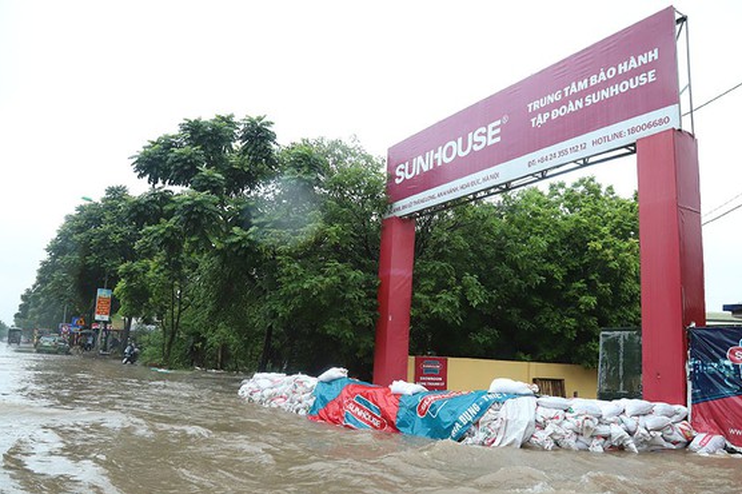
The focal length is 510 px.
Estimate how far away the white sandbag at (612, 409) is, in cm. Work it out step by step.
Opposite edges: (599, 407), (623, 407)
Physical span: about 34.2 cm
Apparent span = 623 - 599 = 24 px
Depth = focal length * physical span / apparent span = 510 * 34.2 / 24 = 726.8 cm
